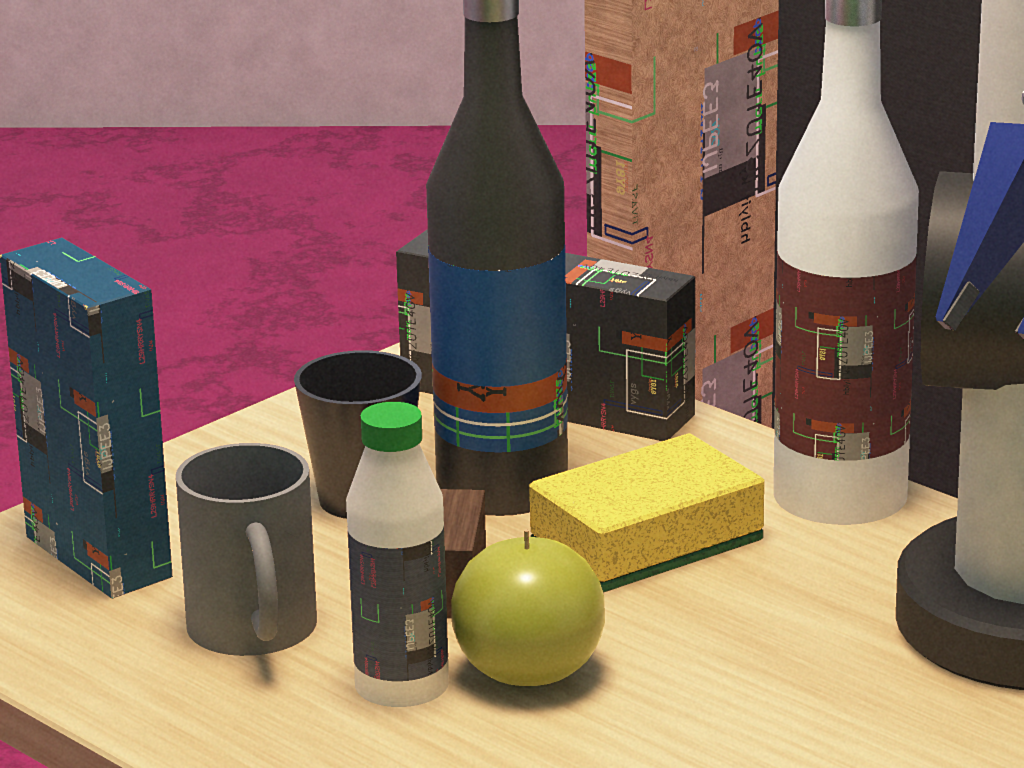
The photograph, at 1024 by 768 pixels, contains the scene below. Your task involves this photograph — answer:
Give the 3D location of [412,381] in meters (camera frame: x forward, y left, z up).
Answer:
(1.779, 0.056, 0.001)

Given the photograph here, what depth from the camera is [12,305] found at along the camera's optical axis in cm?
169.6

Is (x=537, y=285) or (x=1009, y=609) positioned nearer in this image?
(x=1009, y=609)

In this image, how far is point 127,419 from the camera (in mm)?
1664

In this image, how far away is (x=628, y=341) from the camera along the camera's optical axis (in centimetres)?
184.3

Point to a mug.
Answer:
(247, 548)

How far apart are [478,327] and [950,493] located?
610 mm

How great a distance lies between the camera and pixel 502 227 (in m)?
1.704

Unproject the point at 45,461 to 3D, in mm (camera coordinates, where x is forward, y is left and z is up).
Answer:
(1717, 254, -42)

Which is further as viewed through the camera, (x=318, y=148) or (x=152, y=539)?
(x=318, y=148)

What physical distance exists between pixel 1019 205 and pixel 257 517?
584mm

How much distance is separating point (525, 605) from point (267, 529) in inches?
5.69

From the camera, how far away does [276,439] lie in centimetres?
187.3

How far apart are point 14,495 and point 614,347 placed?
7.143 feet

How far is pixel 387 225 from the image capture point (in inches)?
184.86

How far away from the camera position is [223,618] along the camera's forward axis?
5.356 ft

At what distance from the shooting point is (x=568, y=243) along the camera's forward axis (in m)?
4.618

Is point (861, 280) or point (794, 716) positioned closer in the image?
point (794, 716)
